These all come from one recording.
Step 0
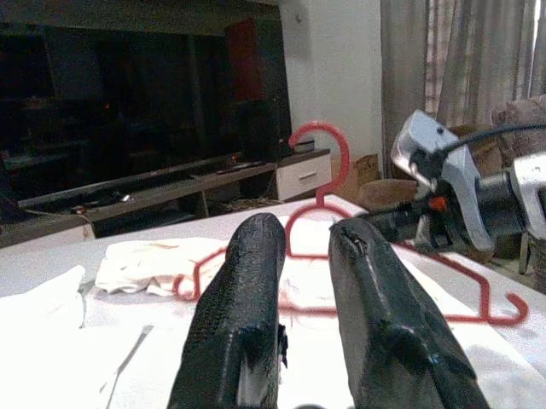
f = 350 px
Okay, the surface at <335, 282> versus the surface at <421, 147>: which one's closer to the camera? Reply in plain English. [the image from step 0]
In the depth comparison of the surface at <335, 282> and the surface at <421, 147>, the closer one is the surface at <335, 282>.
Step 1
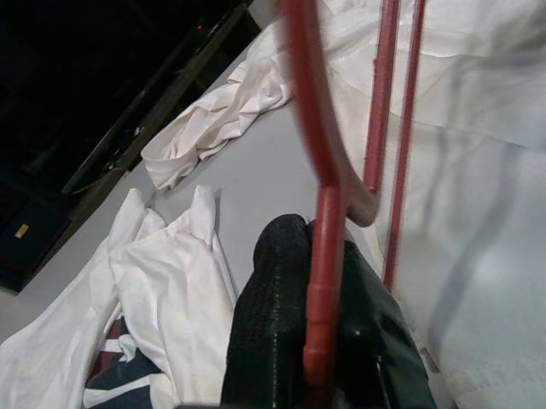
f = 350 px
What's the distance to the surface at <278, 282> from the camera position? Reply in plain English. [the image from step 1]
The surface at <278, 282> appears at a camera distance of 6.5 cm.
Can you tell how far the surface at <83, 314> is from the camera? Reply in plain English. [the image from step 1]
The surface at <83, 314> has a depth from the camera of 41.2 cm.
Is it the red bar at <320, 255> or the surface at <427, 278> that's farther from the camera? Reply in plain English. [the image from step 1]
In terms of distance to the camera, between the red bar at <320, 255> and the surface at <427, 278> the larger belongs to the surface at <427, 278>.
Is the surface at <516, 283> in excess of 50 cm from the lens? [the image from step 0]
no
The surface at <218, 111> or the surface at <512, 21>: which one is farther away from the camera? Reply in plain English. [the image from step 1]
Out of the surface at <218, 111> and the surface at <512, 21>, the one further from the camera is the surface at <218, 111>.
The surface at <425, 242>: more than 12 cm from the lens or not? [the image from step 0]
yes
